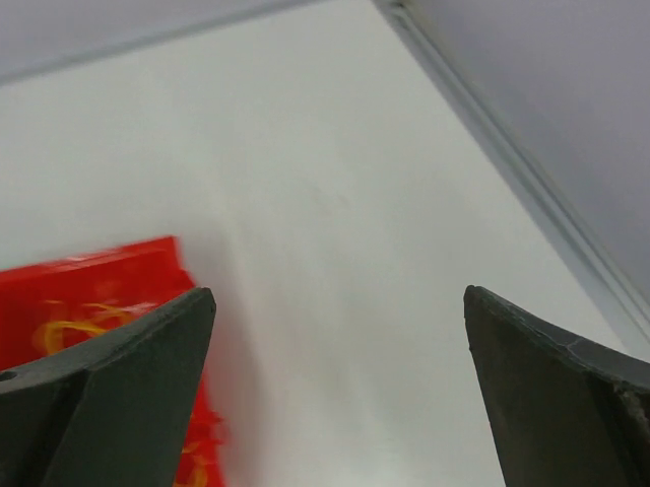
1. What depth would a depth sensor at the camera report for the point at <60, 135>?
About 41.2 cm.
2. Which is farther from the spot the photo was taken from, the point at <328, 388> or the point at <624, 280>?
The point at <624, 280>.
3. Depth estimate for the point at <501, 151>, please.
About 45.1 cm.
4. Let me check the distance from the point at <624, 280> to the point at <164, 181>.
About 43.4 cm.
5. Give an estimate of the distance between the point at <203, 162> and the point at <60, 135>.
About 13.6 cm.
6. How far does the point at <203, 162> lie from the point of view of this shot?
About 40.6 cm.
